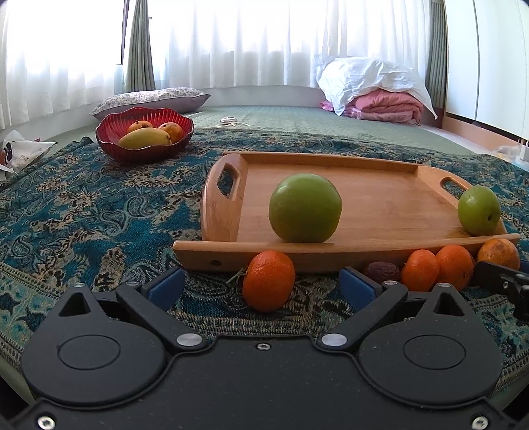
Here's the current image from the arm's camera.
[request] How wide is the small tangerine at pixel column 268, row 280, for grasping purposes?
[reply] approximately 2.9 cm
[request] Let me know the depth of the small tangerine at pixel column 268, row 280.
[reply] approximately 13.8 cm
